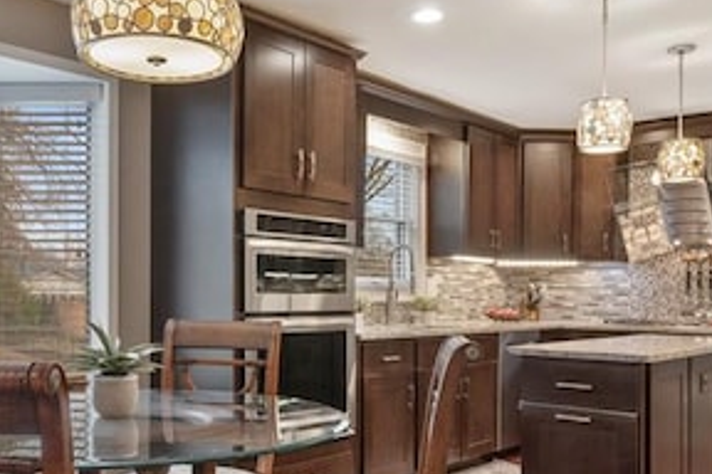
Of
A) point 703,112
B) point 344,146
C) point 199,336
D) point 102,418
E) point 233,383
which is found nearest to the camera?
point 102,418

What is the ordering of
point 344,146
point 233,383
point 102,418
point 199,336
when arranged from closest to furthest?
point 102,418 < point 199,336 < point 233,383 < point 344,146

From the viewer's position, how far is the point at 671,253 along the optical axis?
598cm

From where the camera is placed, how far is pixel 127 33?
1.91 m

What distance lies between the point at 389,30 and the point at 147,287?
175 centimetres

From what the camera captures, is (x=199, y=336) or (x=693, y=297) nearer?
(x=199, y=336)

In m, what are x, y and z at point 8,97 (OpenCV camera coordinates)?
(-1.62, -0.64, 3.54)

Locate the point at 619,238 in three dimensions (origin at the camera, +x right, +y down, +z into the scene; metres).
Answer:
(2.02, 0.03, 6.06)

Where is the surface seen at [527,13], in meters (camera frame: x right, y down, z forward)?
(0.79, -1.02, 3.73)

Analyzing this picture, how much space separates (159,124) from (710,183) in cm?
405

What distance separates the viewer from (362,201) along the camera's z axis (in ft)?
15.5

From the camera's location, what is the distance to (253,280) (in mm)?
3462

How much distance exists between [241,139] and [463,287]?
2.89 metres

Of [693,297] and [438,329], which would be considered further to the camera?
[693,297]

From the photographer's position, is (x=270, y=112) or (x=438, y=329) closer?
(x=270, y=112)

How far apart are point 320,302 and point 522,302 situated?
306 cm

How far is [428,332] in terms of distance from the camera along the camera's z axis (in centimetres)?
442

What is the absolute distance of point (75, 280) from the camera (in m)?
3.54

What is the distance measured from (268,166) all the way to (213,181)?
11.1 inches

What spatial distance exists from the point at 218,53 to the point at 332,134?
1952 mm

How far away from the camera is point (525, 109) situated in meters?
5.65

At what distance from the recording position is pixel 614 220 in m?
6.08

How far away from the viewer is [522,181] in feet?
19.9
